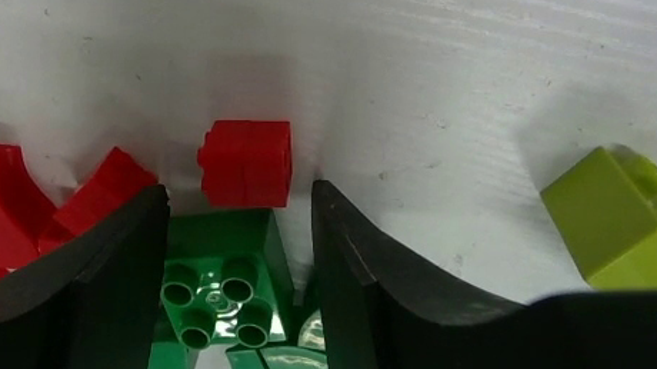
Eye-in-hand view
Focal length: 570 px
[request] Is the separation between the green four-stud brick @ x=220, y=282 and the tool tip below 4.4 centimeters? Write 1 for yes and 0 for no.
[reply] 1
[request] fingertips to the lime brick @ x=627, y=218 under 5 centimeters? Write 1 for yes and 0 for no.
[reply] 0
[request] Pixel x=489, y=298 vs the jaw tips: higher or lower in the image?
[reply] lower
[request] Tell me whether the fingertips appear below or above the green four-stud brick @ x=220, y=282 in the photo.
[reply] above
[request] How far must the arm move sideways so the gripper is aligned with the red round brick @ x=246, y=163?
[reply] right 0.2 centimeters
